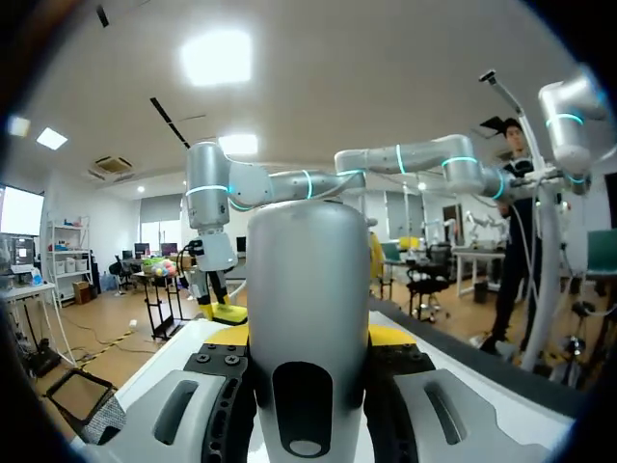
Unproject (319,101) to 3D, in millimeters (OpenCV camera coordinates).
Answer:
(77, -1641, 2051)

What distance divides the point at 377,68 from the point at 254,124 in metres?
1.78

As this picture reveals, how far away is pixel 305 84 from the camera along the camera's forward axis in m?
1.72

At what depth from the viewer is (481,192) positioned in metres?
0.48

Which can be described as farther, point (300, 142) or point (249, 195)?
point (300, 142)

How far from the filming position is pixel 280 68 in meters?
1.43

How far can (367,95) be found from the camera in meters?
1.90

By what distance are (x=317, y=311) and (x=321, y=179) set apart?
0.60 m

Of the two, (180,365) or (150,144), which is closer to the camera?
(180,365)

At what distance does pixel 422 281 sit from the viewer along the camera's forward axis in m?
2.16

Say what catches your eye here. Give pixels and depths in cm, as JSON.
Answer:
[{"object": "inspection probe", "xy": [308, 289], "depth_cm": 6.7}]

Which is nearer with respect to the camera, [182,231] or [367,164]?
[367,164]

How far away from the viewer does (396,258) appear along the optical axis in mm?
2259

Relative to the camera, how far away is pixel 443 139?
48.4 cm

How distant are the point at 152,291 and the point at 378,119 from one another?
5458mm

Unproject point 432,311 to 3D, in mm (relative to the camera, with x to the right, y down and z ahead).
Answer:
(1541, 936, 2201)

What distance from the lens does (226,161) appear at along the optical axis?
0.41 metres
